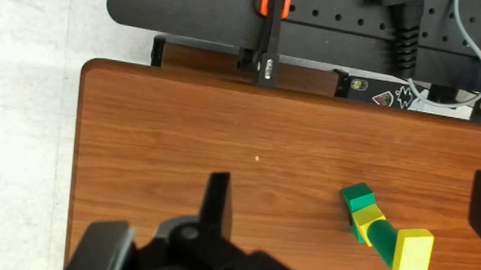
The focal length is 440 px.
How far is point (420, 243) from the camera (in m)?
0.412
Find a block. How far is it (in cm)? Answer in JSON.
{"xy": [416, 238], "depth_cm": 41.1}
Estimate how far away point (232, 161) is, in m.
0.501
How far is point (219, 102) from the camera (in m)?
0.476
